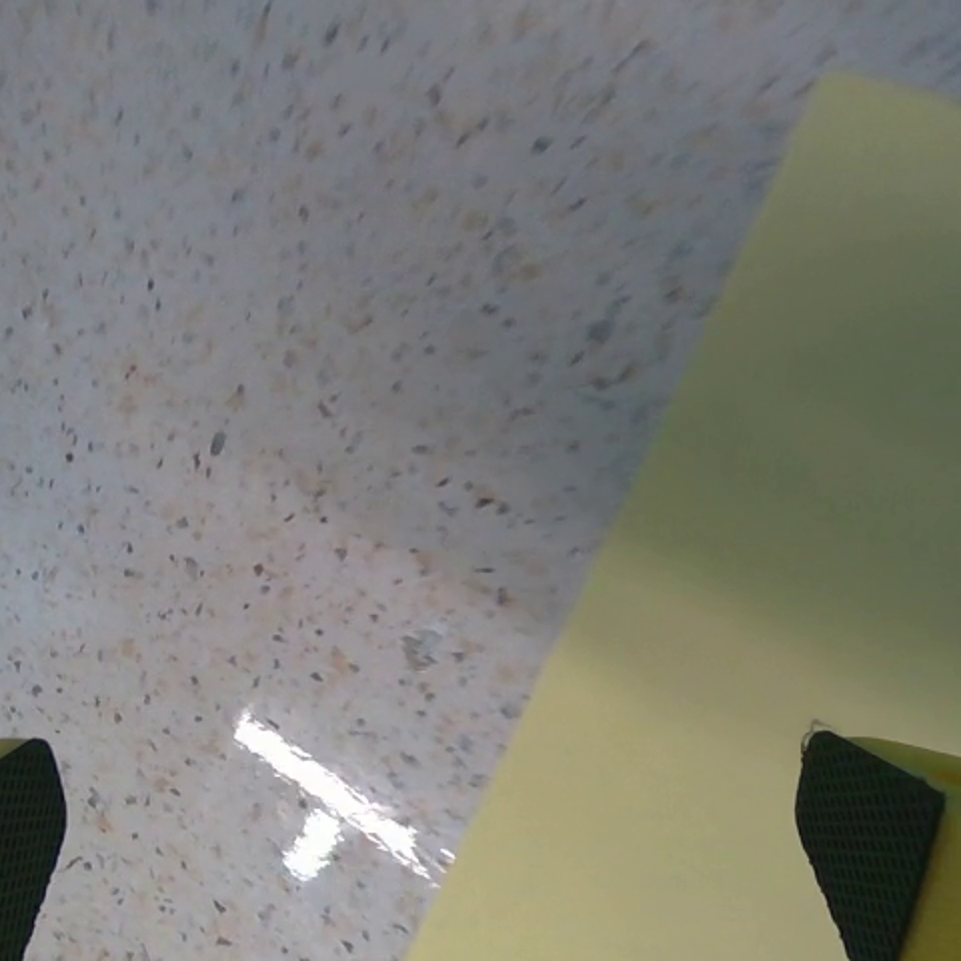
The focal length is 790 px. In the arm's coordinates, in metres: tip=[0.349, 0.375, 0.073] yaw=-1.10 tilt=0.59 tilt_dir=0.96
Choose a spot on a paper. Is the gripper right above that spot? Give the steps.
Paper: pixel (817, 521)
Spot straight below the gripper: (526, 682)
Offset right in the picture ≈ 0.053 m
Offset up in the picture ≈ 0.030 m
Picture right, in the arm's axes = (cos(yaw), sin(yaw)) = (cos(-1.10), sin(-1.10)) = (0.454, -0.891)
Picture up, in the arm's axes = (-sin(yaw), cos(yaw)) = (0.891, 0.454)
Move = offset right × picture right + offset up × picture up = 0.053 × (0.454, -0.891) + 0.030 × (0.891, 0.454) = (0.051, -0.034) m
Target = tip + move = (0.349, 0.375) + (0.051, -0.034) = (0.400, 0.341) m
Length of the move = √(0.051² + (-0.034)²) = 0.061 m
Lined up (within 0.02 m)? 0.061 ≥ 0.02, so no
